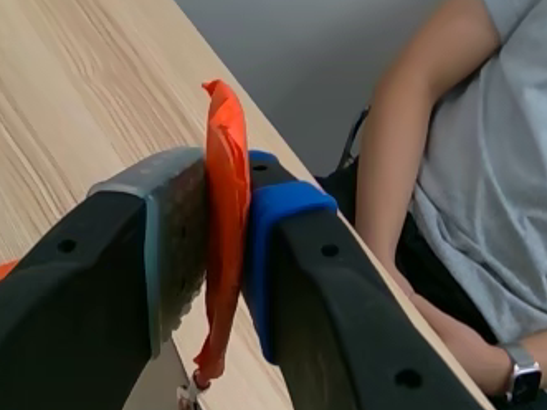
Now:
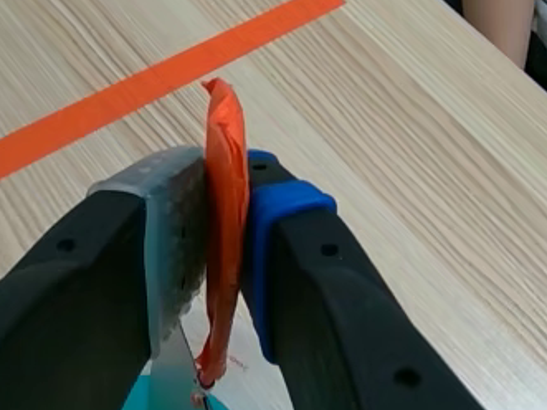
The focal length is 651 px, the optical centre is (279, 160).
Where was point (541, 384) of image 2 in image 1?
out of view
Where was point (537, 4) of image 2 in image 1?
[415, 190]
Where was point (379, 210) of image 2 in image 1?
[249, 366]
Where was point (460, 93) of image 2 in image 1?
hidden
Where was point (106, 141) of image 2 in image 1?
hidden
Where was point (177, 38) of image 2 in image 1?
hidden
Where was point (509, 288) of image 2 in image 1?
out of view
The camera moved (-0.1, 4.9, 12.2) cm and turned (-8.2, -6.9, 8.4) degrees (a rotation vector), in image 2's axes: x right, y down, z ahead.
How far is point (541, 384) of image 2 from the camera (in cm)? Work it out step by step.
Match in image 1: out of view, so can't triangulate
Depth ~ 30.3 cm
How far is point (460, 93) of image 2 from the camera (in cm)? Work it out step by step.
Match in image 1: hidden, so can't triangulate
Depth ~ 39.4 cm
